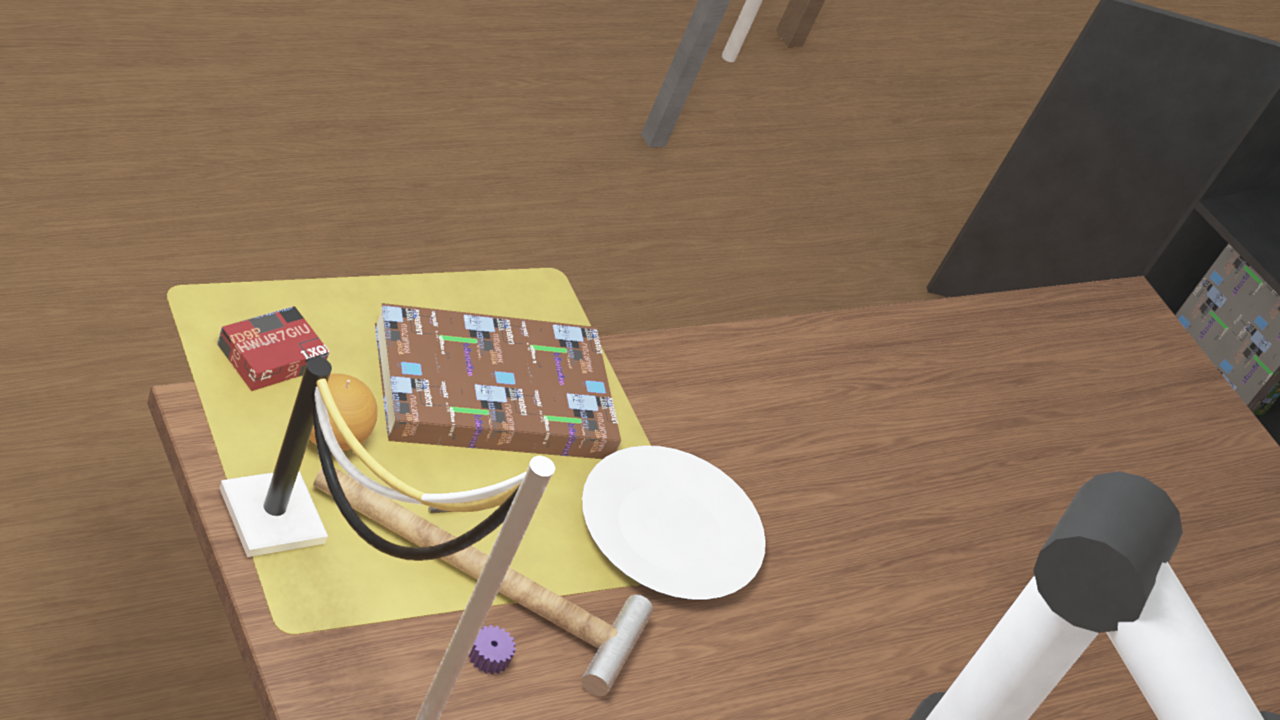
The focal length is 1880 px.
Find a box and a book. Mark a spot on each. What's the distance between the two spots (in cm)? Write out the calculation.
Box: at (271, 347), depth ≈ 183.0 cm
Book: at (494, 383), depth ≈ 189.3 cm
Gap in the image plane ≈ 21.5 cm
Depth gap = 189.3 - 183.0 = 6.3 cm
Straight-line distance = sqrt(gap in the image plane^2 + depth gap^2) = sqrt(21.5^2 + 6.3^2) = 22.4 cm
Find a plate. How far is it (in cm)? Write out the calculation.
Position in the image: (673, 522)
Opposite edges: (591, 473), (756, 572)
Size in the image = sqrt((756 - 591)^2 + (572 - 473)^2) = 192 px
Real size ≈ 19.1 cm
Depth = focal length * real size / size in the image = 1880 * 19.1 / 192 = 187.0 cm
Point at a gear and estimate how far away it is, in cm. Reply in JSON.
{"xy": [492, 650], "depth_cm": 167.8}
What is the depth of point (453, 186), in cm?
309.9
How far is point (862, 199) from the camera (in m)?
3.460
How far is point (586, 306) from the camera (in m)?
3.003
